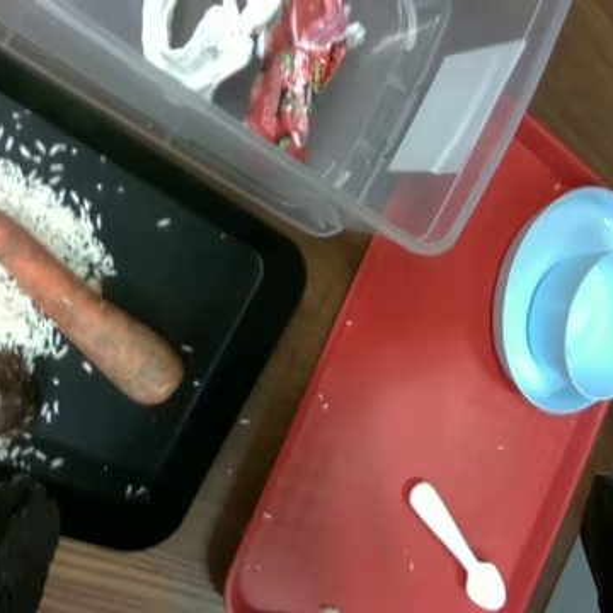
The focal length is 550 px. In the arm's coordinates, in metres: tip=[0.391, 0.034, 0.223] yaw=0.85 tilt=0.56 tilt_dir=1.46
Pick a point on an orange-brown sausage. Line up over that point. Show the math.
Orange-brown sausage: at (135, 358)
Where the gripper would land: (128, 318)
Error right in the image ≈ 0.002 m
Error up in the image ≈ -0.020 m
Image right, in the arm's axes = (cos(yaw), sin(yaw)) = (cos(0.85), sin(0.85)) = (0.660, 0.751)
Image up, in the arm's axes = (-sin(yaw), cos(yaw)) = (-0.751, 0.660)
Move = error right × image right + error up × image up = 0.002 × (0.660, 0.751) + (-0.020) × (-0.751, 0.660) = (0.016, -0.012) m
Goal = tip + move = (0.391, 0.034) + (0.016, -0.012) = (0.407, 0.022) m
Distance to move = √(0.016² + (-0.012)²) = 0.02000 m
Lined up before moving (within 0.02 m)? 0.02000 ≥ 0.02, so no
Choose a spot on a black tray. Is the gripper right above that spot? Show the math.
Black tray: at (210, 269)
Where the gripper would land: (128, 318)
Error right in the image ≈ 0.050 m
Error up in the image ≈ 0.021 m
Image right, in the arm's axes = (cos(yaw), sin(yaw)) = (cos(0.85), sin(0.85)) = (0.660, 0.751)
Image up, in the arm's axes = (-sin(yaw), cos(yaw)) = (-0.751, 0.660)
Move = error right × image right + error up × image up = 0.050 × (0.660, 0.751) + 0.021 × (-0.751, 0.660) = (0.017, 0.051) m
Goal = tip + move = (0.391, 0.034) + (0.017, 0.051) = (0.408, 0.085) m
Distance to move = √(0.017² + 0.051²) = 0.054 m
Lined up (within 0.02 m)? 0.054 ≥ 0.02, so no
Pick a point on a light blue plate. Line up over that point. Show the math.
Light blue plate: at (584, 223)
Where the gripper would land: (128, 318)
Error right in the image ≈ 0.362 m
Error up in the image ≈ 0.052 m
Image right, in the arm's axes = (cos(yaw), sin(yaw)) = (cos(0.85), sin(0.85)) = (0.660, 0.751)
Image up, in the arm's axes = (-sin(yaw), cos(yaw)) = (-0.751, 0.660)
Move = error right × image right + error up × image up = 0.362 × (0.660, 0.751) + 0.052 × (-0.751, 0.660) = (0.200, 0.306) m
Goal = tip + move = (0.391, 0.034) + (0.200, 0.306) = (0.591, 0.340) m
Distance to move = √(0.200² + 0.306²) = 0.366 m
Lined up before moving (within 0.02 m)? 0.366 ≥ 0.02, so no
